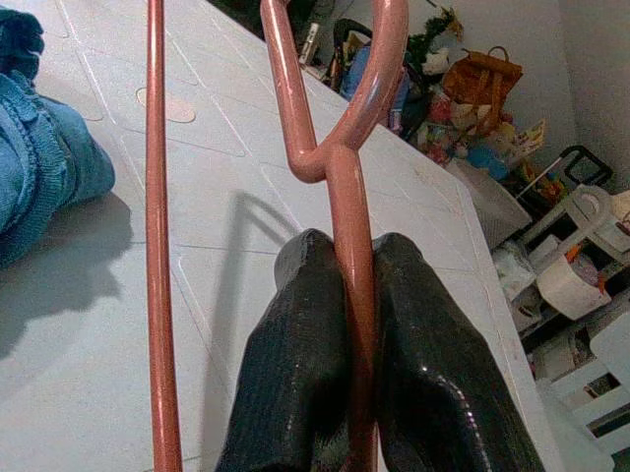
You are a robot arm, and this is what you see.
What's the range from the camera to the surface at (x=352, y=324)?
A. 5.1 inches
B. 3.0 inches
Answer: B. 3.0 inches
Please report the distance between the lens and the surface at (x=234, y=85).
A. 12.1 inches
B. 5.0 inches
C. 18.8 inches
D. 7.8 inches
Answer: C. 18.8 inches
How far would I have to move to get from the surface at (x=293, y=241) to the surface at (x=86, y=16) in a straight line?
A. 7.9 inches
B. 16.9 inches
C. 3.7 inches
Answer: B. 16.9 inches
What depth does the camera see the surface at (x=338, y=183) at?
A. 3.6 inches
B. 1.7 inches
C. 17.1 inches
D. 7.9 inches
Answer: A. 3.6 inches
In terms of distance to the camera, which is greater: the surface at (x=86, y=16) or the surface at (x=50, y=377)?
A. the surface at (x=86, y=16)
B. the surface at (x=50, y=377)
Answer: A. the surface at (x=86, y=16)
